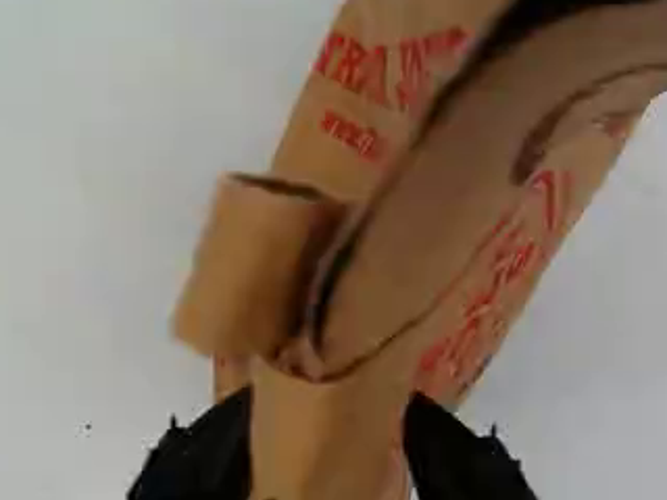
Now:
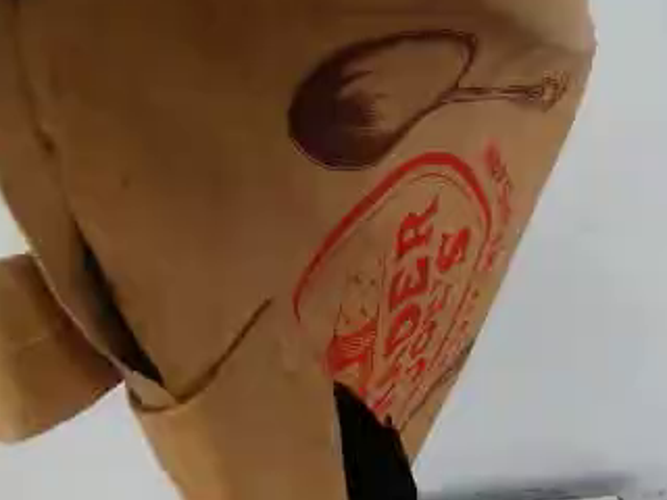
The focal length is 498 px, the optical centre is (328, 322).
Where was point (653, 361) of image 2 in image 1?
out of view
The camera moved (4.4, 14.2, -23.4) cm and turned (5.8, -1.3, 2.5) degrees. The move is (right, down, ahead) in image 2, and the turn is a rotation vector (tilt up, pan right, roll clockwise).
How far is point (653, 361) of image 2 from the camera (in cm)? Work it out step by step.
Match in image 1: out of view, so can't triangulate
Estimated depth ≈ 65.7 cm
